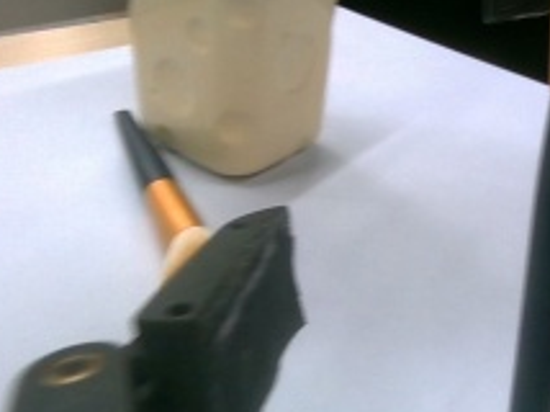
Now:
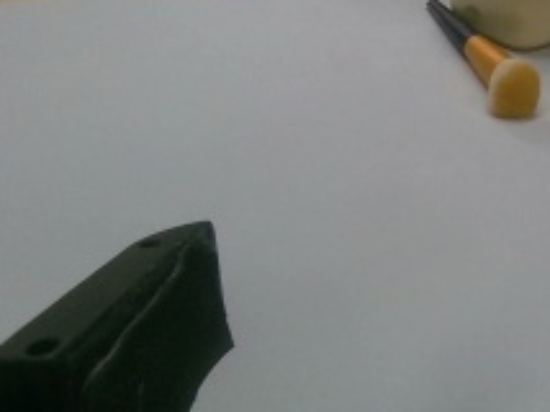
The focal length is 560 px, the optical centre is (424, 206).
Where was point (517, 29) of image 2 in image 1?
[225, 156]
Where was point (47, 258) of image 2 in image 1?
out of view
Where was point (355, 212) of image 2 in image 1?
out of view
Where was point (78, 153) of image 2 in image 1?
out of view
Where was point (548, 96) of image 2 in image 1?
hidden
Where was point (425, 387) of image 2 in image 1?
out of view
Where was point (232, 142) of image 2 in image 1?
out of view
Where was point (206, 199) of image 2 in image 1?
out of view
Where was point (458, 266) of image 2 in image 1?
out of view
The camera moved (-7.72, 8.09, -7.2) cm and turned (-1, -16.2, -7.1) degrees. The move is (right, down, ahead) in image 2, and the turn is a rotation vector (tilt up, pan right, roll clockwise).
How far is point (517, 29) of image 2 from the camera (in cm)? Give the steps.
In image 1: (225, 156)
Lens distortion: small
Corrected for the turn = (225, 156) rotated by (1, 16.2, 7.1) degrees = (398, 136)
Disparity in x = 398 - 517 = -119 px
Pixels from centre = 398 - 424 = -26 px
Depth = (focal length * move right - pixels from centre * move ahead) / disparity = (560 * (-7.72) - (-26) * (-7.2)) / (-119) = (-4323.2 - 187.2) / (-119) = -4510.4 / (-119) = 37.9 cm
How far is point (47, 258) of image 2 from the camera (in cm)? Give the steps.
In image 1: out of view, so can't triangulate
Depth ≈ 18.7 cm
